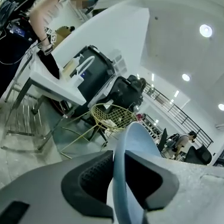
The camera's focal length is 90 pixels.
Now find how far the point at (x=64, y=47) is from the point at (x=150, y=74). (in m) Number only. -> 6.96
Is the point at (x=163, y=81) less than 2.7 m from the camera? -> no
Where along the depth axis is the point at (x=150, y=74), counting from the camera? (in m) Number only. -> 6.45
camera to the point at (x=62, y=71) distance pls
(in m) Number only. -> 0.89
